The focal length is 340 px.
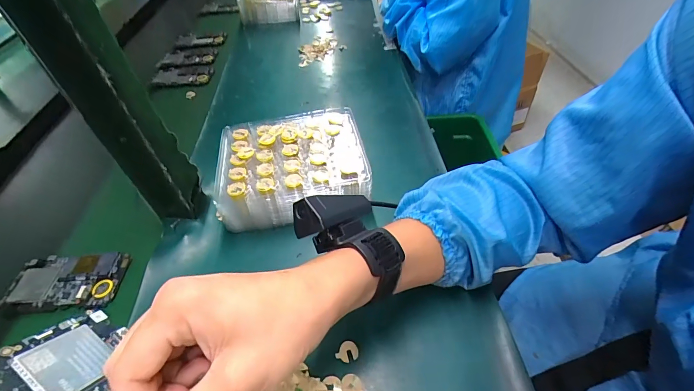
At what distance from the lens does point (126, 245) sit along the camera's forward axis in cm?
52.0

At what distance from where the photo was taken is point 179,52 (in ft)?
2.355

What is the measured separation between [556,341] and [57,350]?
0.514m

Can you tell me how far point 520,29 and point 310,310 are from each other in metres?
0.681

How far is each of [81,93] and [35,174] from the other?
1.452ft

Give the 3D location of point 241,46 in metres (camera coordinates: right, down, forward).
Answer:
(-0.222, -0.316, 0.710)

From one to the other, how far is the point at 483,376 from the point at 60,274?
0.439 metres

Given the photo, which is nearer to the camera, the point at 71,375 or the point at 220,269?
the point at 71,375

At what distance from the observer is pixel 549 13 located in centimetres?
104.5

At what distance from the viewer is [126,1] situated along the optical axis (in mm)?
1123

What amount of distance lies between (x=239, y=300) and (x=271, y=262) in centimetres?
17.7

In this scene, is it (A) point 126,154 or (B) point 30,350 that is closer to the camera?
(B) point 30,350

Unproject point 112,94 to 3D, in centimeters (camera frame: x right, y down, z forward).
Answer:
(-18.8, -8.1, 27.0)

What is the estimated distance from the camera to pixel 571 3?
1.052 metres

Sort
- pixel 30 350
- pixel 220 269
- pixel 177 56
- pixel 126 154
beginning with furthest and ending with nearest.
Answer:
pixel 177 56, pixel 220 269, pixel 126 154, pixel 30 350

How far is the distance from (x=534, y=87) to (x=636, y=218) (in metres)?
1.177

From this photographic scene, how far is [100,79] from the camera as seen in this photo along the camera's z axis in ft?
0.850

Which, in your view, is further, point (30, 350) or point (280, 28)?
point (280, 28)

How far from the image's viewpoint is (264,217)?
38.0 centimetres

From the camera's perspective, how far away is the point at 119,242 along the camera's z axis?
522 millimetres

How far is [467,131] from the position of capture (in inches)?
30.30

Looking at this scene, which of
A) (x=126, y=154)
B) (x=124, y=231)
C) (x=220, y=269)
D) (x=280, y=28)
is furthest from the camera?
(x=280, y=28)

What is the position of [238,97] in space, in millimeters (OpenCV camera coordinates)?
(-187, -169, 578)
